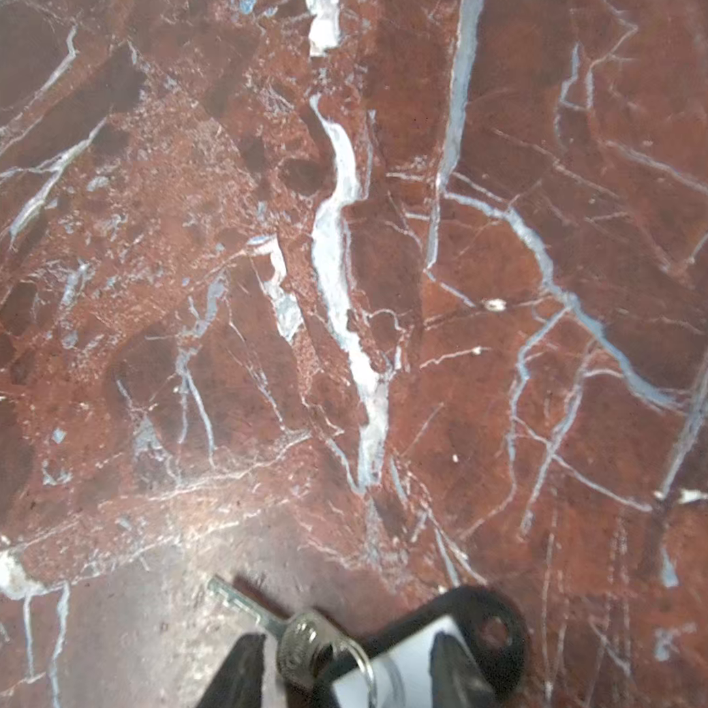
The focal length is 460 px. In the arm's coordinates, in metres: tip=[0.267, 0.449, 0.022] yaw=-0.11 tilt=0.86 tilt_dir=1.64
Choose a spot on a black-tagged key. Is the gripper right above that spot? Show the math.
Black-tagged key: at (304, 642)
Going straight down, the gripper lands at: (344, 649)
Error right in the picture ~ -0.009 m
Error up in the picture ~ 0.001 m
Picture right, in the arm's axes = (cos(yaw), sin(yaw)) = (cos(-0.11), sin(-0.11)) = (0.994, -0.110)
Picture up, in the arm's axes = (-sin(yaw), cos(yaw)) = (0.110, 0.994)
Move = error right * picture right + error up * picture up = -0.009 * (0.994, -0.110) + 0.001 * (0.110, 0.994) = (-0.009, 0.002) m
New position = tip + move = (0.267, 0.449) + (-0.009, 0.002) = (0.258, 0.451) m
Length of the move = sqrt((-0.009)**2 + 0.002**2) = 0.009 m
Lined up (within 0.02 m)? 0.009 < 0.02, so yes
